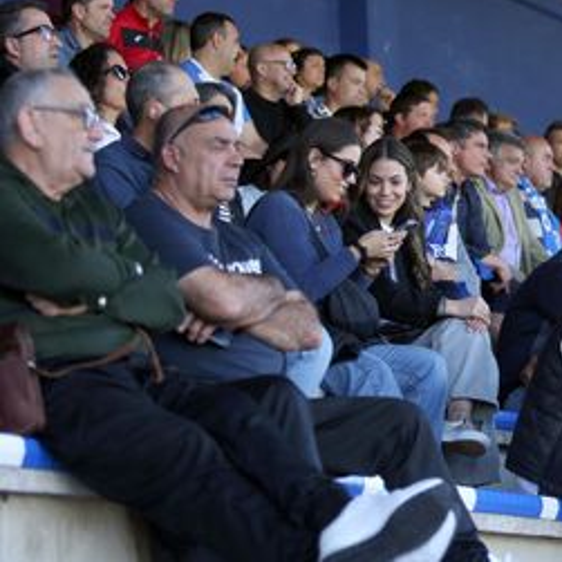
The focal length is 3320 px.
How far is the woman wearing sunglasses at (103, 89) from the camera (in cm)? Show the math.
Endpoints: (88, 46), (120, 138)
True span ≈ 30.4 cm
Apparent span = sqrt((120 - 88)^2 + (138 - 46)^2) = 97 px
Distance from the camera = focal length * true span / apparent span = 3320 * 30.4 / 97 = 1040.5 cm
